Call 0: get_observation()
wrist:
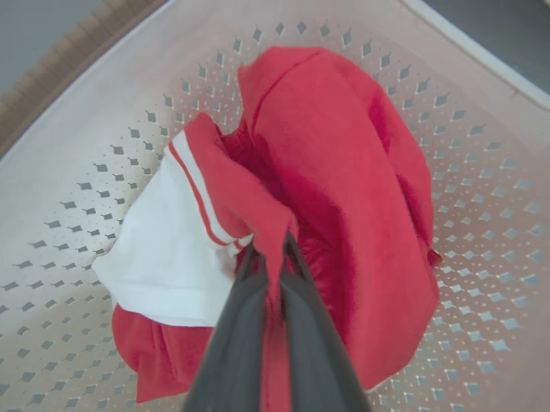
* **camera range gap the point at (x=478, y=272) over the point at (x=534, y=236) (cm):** 3
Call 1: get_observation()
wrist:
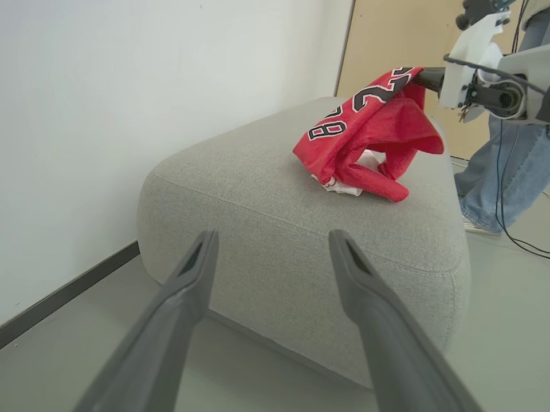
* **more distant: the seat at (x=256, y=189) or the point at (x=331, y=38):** point at (x=331, y=38)
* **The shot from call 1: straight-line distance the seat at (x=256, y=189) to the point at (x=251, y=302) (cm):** 19
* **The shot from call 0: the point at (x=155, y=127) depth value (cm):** 17
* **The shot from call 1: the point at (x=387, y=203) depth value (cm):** 42
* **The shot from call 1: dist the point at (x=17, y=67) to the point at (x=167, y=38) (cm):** 33
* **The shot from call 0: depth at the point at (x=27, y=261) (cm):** 15
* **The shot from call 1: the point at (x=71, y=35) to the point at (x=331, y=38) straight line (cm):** 133
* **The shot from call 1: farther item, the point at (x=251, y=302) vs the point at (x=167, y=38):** point at (x=167, y=38)
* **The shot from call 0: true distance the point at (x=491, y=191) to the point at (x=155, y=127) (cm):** 21
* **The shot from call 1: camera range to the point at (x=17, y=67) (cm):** 45
